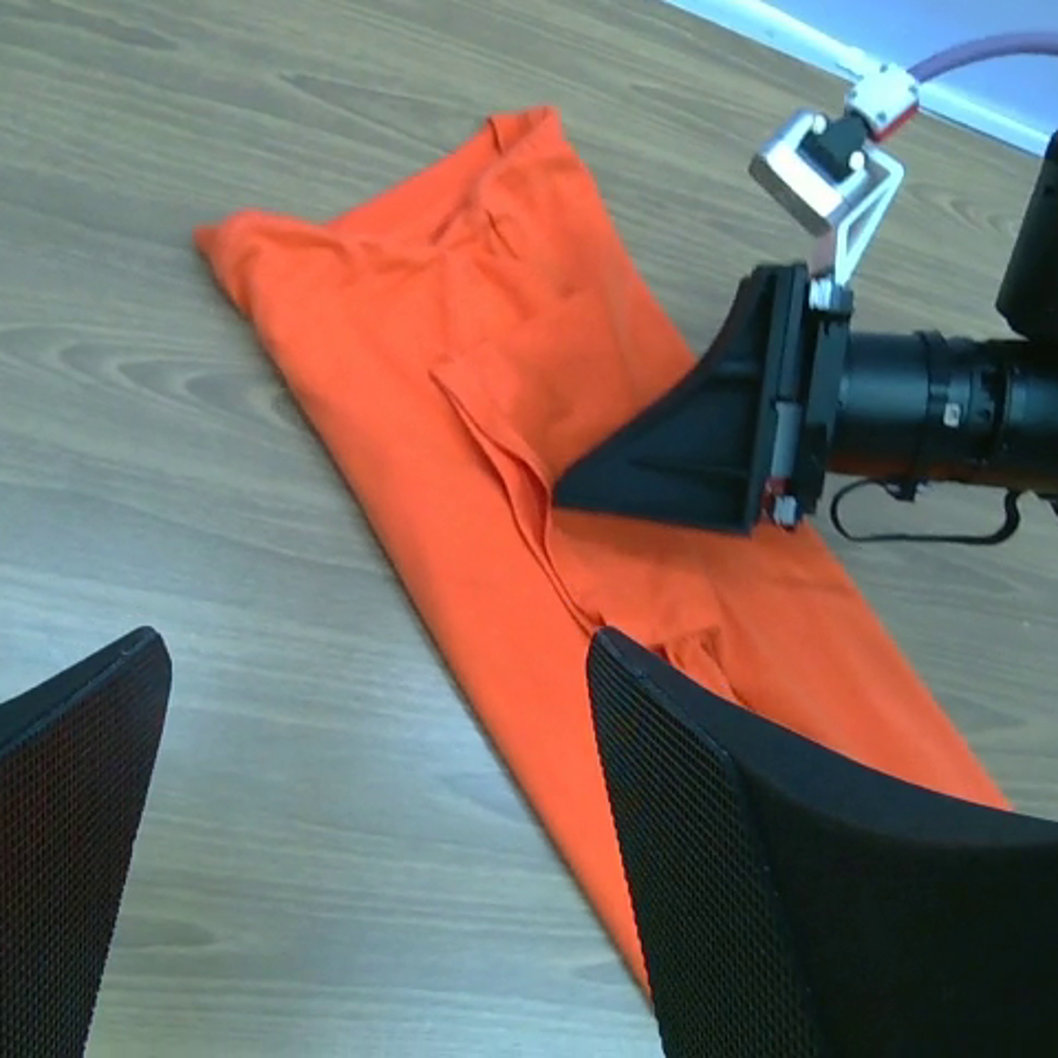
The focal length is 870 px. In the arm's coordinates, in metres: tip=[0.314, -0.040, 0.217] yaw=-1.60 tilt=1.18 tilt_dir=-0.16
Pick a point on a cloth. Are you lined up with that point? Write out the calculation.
Cloth: at (463, 331)
Where the gripper would land if it went straight down: (237, 728)
Gap right in the image ≈ 0.094 m
Gap up in the image ≈ 0.183 m
Image right, in the arm's axes = (cos(yaw), sin(yaw)) = (cos(-1.60), sin(-1.60)) = (-0.029, -1.000)
Image up, in the arm's axes = (-sin(yaw), cos(yaw)) = (1.000, -0.029)
Move = gap right × image right + gap up × image up = 0.094 × (-0.029, -1.000) + 0.183 × (1.000, -0.029) = (0.180, -0.099) m
Target = tip + move = (0.314, -0.040) + (0.180, -0.099) = (0.494, -0.139) m
Length of the move = √(0.180² + (-0.099)²) = 0.205 m
Lined up (within 0.02 m)? 0.205 ≥ 0.02, so no
